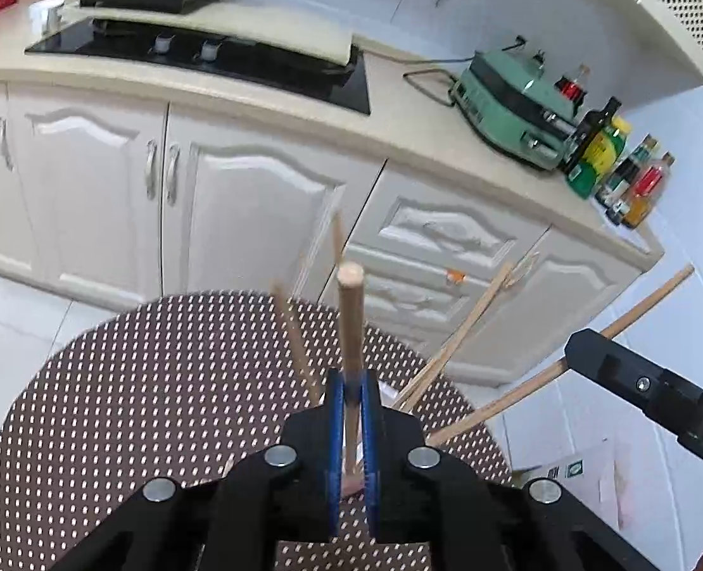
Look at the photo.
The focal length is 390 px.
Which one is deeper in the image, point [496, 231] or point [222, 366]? point [496, 231]
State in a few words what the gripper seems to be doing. Handling a wooden stick
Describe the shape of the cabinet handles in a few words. Slim and slightly curved
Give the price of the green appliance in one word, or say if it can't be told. Unknown
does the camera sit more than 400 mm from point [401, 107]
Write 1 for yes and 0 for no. 1
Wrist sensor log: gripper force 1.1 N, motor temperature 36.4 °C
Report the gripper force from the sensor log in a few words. 1.1 N
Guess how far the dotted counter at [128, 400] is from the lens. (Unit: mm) 317 mm
